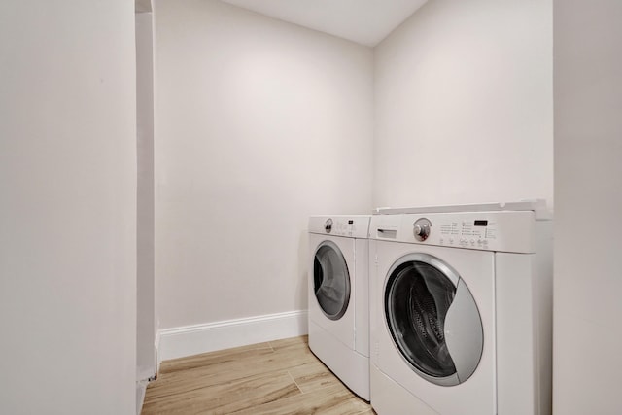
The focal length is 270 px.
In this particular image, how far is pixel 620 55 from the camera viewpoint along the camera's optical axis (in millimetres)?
573

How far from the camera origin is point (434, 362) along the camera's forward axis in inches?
38.3

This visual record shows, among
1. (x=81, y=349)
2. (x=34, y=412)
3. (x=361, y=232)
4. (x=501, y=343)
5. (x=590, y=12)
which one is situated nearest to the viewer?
(x=34, y=412)

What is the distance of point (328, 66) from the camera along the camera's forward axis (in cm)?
223

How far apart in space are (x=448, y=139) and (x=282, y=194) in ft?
3.89

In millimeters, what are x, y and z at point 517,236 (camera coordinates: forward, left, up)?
(767, -580, -82)

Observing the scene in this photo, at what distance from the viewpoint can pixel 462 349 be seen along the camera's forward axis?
0.88 metres

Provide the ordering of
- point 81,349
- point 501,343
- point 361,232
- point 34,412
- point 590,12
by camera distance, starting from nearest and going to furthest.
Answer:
point 34,412 < point 81,349 < point 590,12 < point 501,343 < point 361,232

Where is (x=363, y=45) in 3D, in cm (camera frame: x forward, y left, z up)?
(238, -46, 142)

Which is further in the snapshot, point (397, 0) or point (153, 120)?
point (397, 0)

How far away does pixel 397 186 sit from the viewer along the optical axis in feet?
7.05

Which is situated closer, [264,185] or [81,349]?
[81,349]

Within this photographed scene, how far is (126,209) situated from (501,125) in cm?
174

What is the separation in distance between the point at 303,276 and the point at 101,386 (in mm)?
1650

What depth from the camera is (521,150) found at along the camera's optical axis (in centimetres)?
138

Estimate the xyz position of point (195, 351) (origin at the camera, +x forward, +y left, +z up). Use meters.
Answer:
(1.72, 0.73, -0.91)

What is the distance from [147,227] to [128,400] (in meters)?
0.86

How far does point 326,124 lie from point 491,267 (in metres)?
1.69

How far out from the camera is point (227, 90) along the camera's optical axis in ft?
6.18

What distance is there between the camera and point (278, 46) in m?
2.04

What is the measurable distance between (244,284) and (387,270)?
1109mm

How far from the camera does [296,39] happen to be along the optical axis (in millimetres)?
2113

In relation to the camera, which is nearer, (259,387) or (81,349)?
(81,349)
